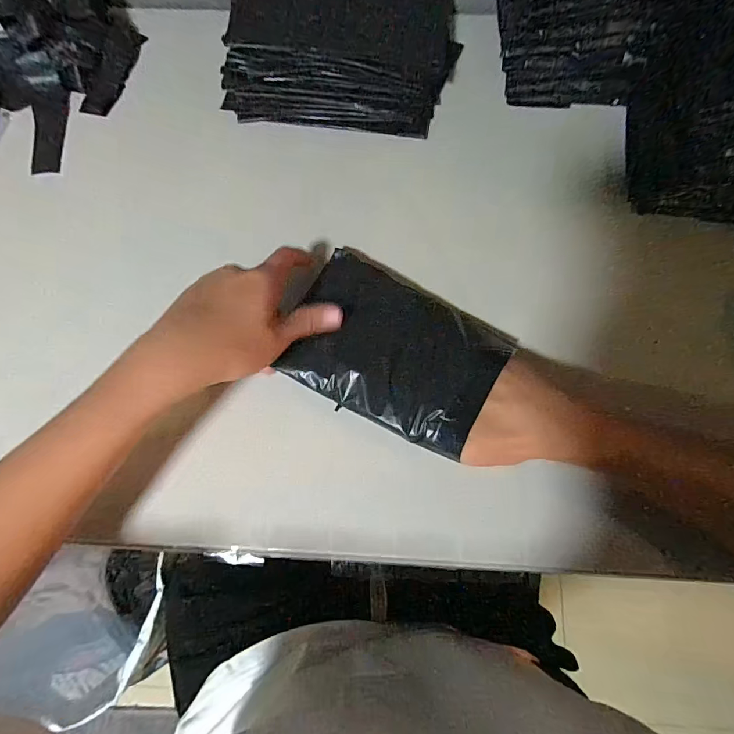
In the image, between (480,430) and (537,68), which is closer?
(480,430)

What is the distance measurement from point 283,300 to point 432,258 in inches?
10.29

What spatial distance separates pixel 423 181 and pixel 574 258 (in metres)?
0.204

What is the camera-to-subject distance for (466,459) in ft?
0.993

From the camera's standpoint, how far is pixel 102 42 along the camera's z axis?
18.01 inches

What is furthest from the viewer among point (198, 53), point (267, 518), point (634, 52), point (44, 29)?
point (198, 53)

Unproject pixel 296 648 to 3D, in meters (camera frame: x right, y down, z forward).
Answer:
(-0.070, 0.279, 0.403)

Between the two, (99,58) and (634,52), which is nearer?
(634,52)

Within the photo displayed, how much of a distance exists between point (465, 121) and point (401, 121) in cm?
9.6

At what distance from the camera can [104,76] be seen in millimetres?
460

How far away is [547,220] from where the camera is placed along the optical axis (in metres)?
0.437

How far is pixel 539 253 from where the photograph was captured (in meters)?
0.441

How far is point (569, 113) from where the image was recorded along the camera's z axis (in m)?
0.431

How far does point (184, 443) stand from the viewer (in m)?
0.348

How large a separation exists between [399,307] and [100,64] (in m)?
0.439

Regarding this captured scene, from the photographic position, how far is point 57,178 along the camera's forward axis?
1.436 feet

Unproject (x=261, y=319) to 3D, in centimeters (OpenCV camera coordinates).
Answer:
(-7.8, -3.4, 30.1)

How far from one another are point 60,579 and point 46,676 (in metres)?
0.220

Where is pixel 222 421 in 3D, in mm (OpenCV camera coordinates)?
(-125, 47, 355)

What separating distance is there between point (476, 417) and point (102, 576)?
3.108 ft

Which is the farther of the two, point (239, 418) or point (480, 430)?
point (239, 418)

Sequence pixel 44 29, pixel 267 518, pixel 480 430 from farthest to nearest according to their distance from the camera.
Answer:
pixel 44 29
pixel 267 518
pixel 480 430

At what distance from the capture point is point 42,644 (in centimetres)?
60.1
